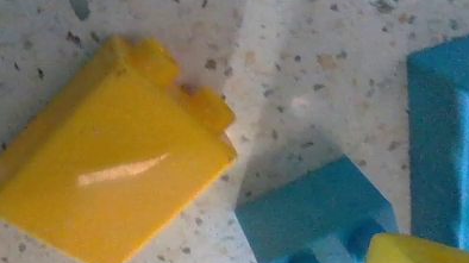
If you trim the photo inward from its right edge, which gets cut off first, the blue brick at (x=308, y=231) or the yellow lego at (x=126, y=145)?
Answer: the blue brick
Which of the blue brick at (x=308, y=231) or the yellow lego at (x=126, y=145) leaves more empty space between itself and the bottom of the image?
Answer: the yellow lego
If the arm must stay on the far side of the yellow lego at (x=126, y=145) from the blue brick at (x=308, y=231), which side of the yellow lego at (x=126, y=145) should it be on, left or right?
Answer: left
